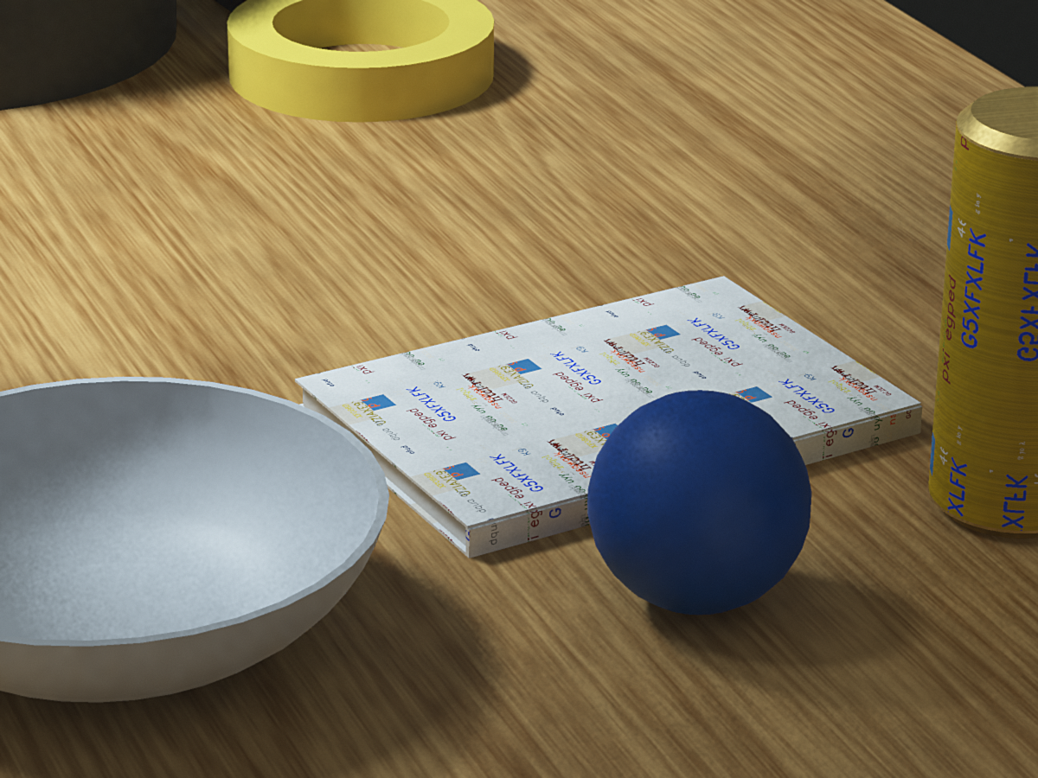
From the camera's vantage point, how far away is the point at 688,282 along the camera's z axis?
114.7cm

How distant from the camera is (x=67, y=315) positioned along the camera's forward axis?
1.12m

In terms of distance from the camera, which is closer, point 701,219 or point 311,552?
point 311,552

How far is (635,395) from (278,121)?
30.9cm

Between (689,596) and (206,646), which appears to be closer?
(206,646)

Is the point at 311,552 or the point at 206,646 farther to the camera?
the point at 311,552

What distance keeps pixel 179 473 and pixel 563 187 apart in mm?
308

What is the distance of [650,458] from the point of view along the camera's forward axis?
89.7 centimetres

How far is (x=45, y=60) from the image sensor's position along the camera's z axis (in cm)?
129.7

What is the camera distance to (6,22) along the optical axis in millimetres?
1281

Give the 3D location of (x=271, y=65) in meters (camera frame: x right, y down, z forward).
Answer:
(-0.103, -0.135, 1.291)

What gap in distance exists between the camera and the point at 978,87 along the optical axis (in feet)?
4.37

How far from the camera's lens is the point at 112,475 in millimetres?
967

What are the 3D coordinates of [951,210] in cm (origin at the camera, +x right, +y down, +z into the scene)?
(13.2, -5.4, 94.6)

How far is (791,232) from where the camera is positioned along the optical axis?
1.19 meters

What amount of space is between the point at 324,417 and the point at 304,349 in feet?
0.48

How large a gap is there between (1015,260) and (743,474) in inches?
4.38
